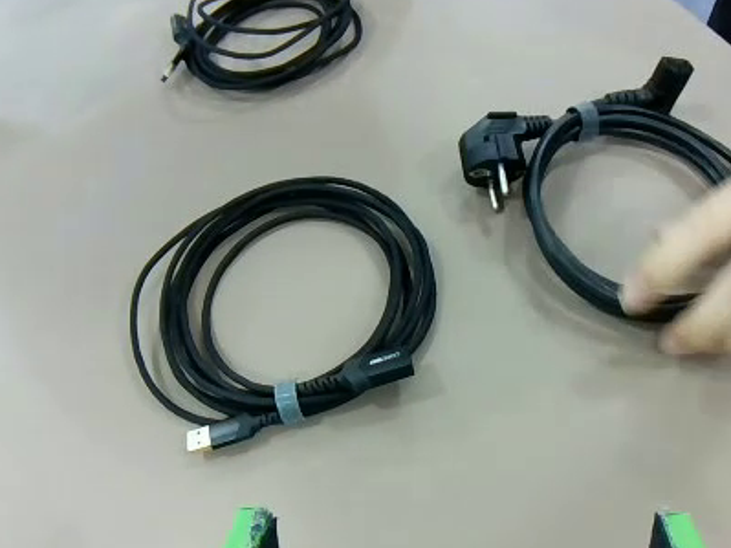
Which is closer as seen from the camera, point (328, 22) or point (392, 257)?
point (392, 257)

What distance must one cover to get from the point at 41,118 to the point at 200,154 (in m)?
0.184

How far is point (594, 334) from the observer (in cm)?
32.3

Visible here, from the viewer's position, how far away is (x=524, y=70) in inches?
17.27

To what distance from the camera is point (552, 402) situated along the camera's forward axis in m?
0.307

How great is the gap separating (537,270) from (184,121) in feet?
0.906

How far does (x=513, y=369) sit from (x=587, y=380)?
1.46 inches

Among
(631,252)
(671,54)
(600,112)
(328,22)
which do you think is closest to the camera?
(631,252)

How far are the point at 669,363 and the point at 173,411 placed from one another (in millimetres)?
257

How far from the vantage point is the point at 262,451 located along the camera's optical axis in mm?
318

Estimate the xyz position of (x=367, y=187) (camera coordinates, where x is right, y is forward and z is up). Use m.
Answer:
(0.001, 0.384, 0.050)

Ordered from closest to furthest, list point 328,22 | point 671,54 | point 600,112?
point 600,112, point 671,54, point 328,22

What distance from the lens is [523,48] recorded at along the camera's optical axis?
452 millimetres

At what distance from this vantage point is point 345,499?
0.298m

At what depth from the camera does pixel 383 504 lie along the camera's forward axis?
29.3 centimetres

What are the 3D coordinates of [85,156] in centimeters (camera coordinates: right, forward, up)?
(-21.2, 46.6, 9.1)

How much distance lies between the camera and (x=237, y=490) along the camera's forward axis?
12.17 inches

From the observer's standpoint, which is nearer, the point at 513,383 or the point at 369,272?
the point at 513,383

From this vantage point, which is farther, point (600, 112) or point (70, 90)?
point (70, 90)

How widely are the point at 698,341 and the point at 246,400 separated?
22.2cm

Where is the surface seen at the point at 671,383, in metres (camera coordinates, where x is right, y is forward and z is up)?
(0.151, 0.301, -0.053)

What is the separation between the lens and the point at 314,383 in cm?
31.5

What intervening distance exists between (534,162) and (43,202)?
343 mm
